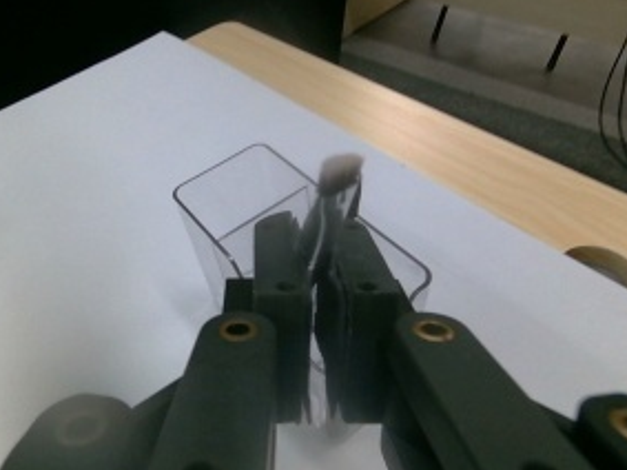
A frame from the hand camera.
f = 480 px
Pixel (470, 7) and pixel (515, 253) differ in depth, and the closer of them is pixel (515, 253).
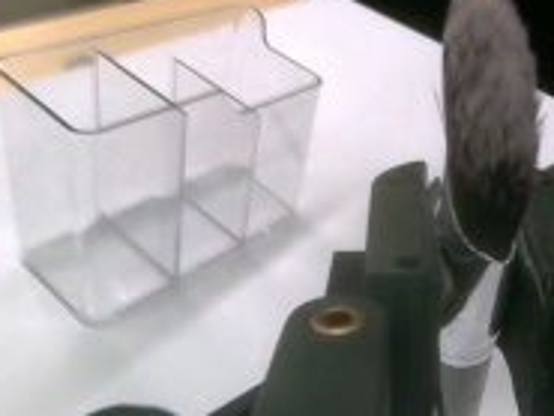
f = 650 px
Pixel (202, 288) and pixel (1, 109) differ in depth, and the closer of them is pixel (1, 109).
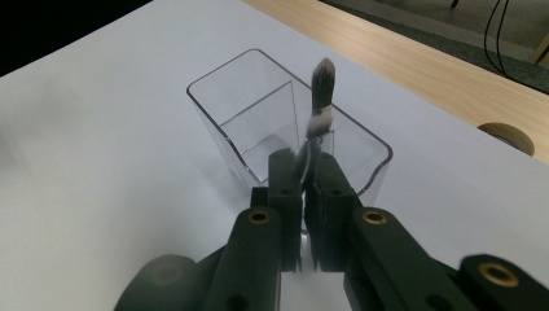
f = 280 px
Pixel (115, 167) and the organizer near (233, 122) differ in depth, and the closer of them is the organizer near (233, 122).
